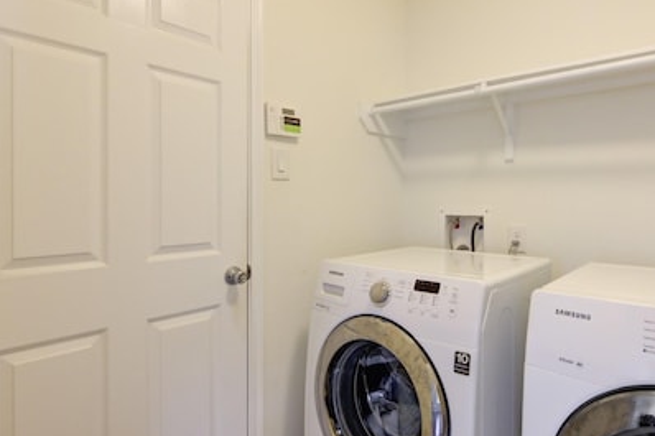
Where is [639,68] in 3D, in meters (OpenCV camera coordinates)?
(1.06, -0.51, 1.24)

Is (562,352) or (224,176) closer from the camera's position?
(562,352)

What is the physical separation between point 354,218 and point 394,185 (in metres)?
0.36

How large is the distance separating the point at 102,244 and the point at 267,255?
55cm

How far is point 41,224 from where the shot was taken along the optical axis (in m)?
1.17

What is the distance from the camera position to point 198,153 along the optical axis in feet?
4.69

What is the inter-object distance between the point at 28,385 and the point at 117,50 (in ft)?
3.01

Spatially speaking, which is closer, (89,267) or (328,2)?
(89,267)

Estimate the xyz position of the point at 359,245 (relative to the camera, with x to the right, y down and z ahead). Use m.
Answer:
(0.17, 0.13, 1.99)

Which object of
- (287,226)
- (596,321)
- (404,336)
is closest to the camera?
(596,321)

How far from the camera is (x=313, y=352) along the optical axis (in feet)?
4.81

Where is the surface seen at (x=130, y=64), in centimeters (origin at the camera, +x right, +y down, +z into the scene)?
(-56, -45, 128)

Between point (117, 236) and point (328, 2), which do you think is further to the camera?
point (328, 2)

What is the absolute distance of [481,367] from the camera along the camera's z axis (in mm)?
1067

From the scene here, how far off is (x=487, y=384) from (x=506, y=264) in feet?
1.55

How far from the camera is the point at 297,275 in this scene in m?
1.72

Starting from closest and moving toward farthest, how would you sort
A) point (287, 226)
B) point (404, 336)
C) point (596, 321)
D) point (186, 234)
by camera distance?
1. point (596, 321)
2. point (404, 336)
3. point (186, 234)
4. point (287, 226)

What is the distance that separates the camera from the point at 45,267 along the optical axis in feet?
3.87

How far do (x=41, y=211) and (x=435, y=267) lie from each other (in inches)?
44.2

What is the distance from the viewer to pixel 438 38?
2072mm

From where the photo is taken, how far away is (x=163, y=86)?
4.43 ft

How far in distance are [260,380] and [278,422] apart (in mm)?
215

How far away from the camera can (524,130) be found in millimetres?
1742
